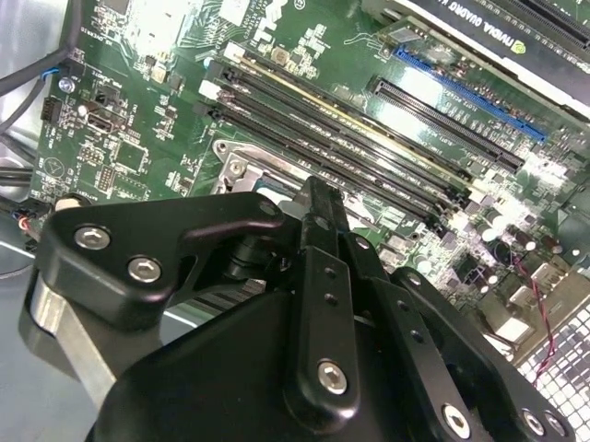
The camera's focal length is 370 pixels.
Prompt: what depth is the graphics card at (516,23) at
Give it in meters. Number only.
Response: 0.115

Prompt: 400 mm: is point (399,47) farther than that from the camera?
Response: no

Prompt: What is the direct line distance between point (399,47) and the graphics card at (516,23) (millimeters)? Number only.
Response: 62

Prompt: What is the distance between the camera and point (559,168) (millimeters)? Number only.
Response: 204

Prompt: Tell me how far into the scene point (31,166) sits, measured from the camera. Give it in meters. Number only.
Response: 0.236

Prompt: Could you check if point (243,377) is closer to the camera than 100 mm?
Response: yes

